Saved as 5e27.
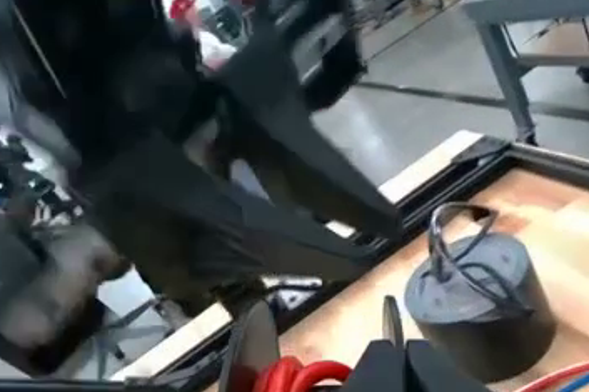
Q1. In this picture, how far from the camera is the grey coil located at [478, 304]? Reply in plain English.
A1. It's 39.6 cm away.

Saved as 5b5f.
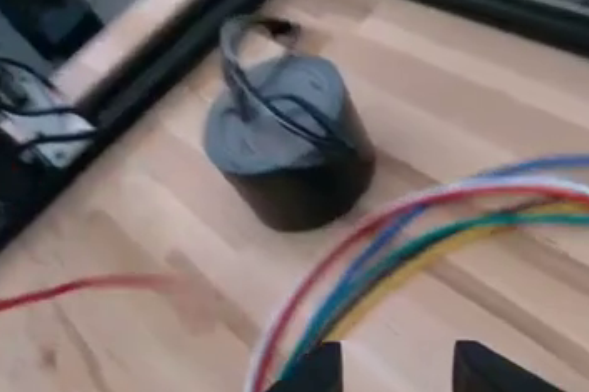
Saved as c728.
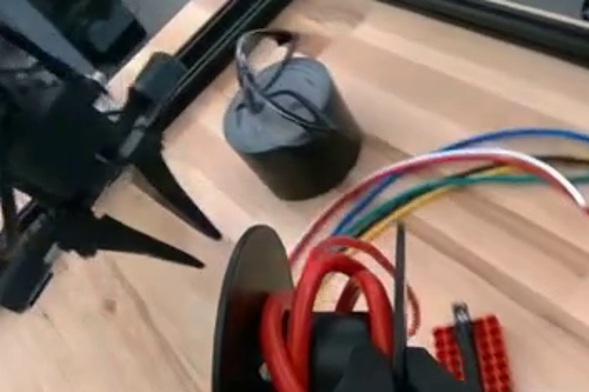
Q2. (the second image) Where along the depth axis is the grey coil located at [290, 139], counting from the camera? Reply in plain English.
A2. Its depth is about 33.7 cm.

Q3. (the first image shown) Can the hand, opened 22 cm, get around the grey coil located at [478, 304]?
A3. yes

